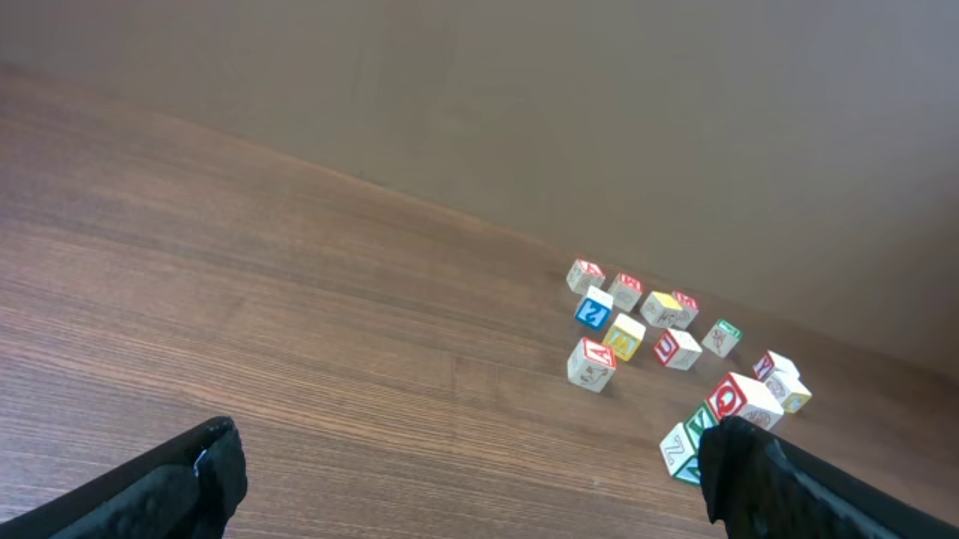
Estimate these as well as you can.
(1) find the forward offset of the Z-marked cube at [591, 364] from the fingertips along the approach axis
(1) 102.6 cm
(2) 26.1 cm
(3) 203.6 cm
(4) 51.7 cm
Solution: 2
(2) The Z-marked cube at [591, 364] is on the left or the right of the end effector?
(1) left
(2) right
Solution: 2
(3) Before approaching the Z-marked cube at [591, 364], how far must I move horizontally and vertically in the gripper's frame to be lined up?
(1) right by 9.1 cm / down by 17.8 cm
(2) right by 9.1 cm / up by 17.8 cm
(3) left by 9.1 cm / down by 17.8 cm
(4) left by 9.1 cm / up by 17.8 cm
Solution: 1
